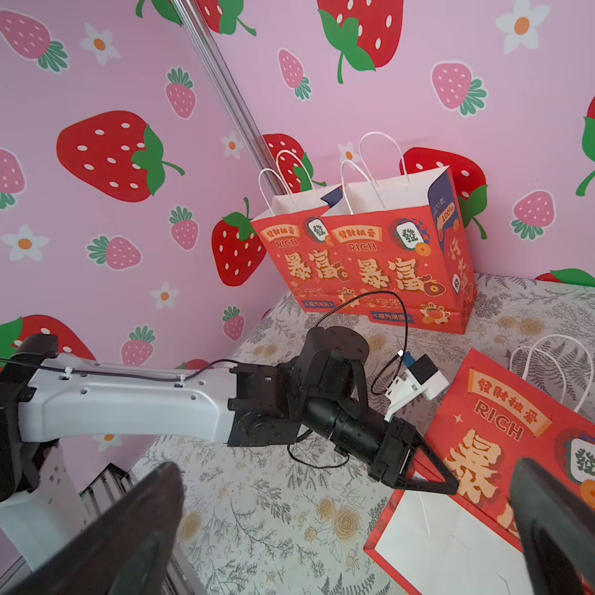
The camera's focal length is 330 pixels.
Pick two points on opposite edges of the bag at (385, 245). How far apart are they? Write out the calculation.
Actual span ≈ 24.9 cm
Opposite edges: (332, 242), (468, 251)
Apparent span = √((468 - 332)² + (251 - 242)²) = 136 px
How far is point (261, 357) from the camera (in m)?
0.828
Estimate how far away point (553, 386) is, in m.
0.509
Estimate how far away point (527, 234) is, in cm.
62.1
